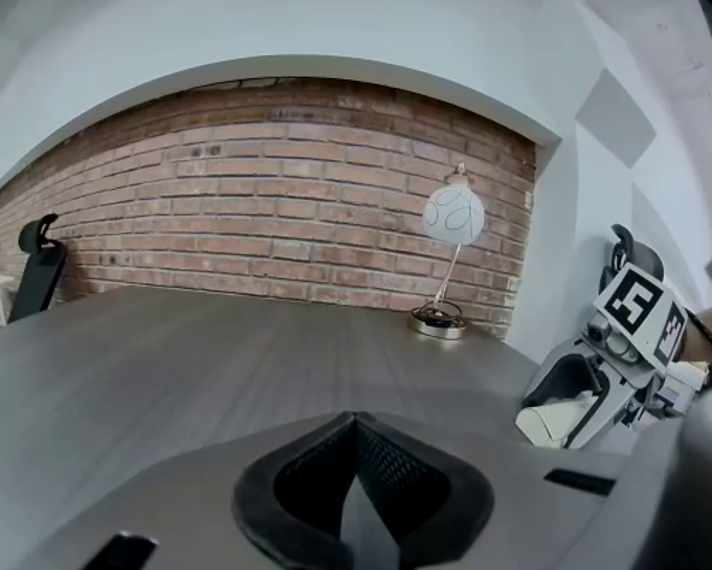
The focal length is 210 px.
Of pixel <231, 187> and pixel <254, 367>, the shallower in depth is pixel <254, 367>.
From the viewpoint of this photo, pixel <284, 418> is 17.8 centimeters away.
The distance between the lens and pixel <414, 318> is 50.2 centimeters.
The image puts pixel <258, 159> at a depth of 56.5 centimeters.
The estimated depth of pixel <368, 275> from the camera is 63.8 centimeters.
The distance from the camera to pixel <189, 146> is 53.7 centimeters.
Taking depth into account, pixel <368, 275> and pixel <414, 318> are 20.4 centimeters apart.
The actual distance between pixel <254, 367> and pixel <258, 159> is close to 59.3 centimeters.
